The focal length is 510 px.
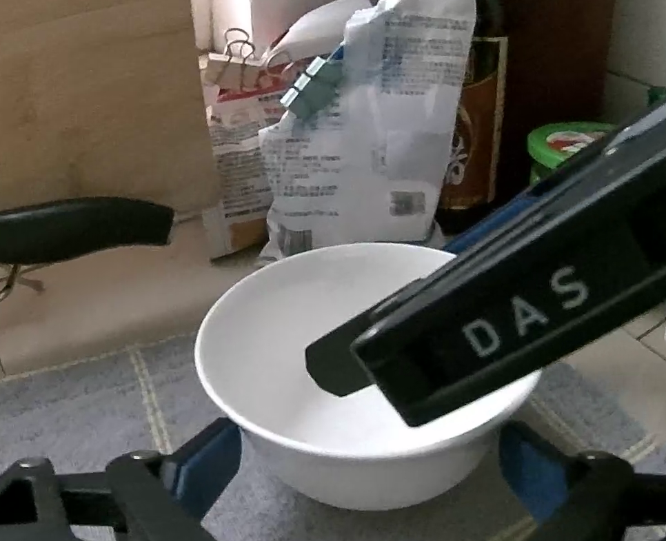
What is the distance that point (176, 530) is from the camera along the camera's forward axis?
7.2 centimetres

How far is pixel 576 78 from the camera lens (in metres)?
0.31

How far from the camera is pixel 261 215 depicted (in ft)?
1.01

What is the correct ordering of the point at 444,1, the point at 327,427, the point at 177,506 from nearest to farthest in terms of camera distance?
1. the point at 177,506
2. the point at 327,427
3. the point at 444,1

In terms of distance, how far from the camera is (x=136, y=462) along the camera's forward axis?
10.2cm

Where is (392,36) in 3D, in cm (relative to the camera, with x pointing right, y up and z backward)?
(3.0, 12.4, -25.0)

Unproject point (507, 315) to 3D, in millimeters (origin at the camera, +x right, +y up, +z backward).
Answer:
(27, -7, -75)

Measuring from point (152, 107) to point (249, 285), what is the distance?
119 millimetres

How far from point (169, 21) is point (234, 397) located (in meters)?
0.19

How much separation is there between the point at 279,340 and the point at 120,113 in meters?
0.14

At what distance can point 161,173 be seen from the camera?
24.5 centimetres

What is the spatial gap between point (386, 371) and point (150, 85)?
0.21m

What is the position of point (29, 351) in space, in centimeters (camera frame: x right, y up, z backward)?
(-16.5, -4.0, -24.0)

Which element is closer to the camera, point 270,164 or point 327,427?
point 327,427

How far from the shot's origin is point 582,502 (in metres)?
0.08

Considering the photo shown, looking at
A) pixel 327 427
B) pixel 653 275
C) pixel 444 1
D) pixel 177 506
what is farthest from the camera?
pixel 444 1

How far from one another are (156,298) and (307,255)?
0.402ft

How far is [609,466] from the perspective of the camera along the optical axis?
0.301 feet

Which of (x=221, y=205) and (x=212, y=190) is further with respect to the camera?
(x=221, y=205)

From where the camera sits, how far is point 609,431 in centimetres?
18.1

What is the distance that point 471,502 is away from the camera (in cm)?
16.1

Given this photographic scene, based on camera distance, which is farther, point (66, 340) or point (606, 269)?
point (66, 340)

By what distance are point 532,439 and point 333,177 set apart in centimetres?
18.5
